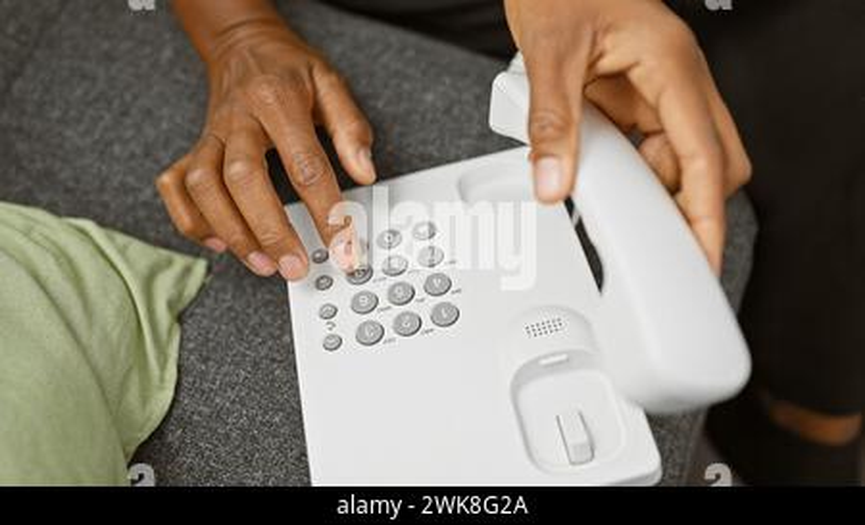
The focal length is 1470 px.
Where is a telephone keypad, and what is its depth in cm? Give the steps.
Pixel: (395, 291)
Opposite edges: (321, 320), (452, 262)
Size in pixels = sqrt((452 - 321)**2 + (320 - 262)**2) = 143 px
Physical size ~ 6.8 cm
Distance from the camera = focal length * physical size / size in pixels = 1470 * 6.8 / 143 = 69.9 cm
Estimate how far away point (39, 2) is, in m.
0.89
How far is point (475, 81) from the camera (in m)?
0.84
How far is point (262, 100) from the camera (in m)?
0.76
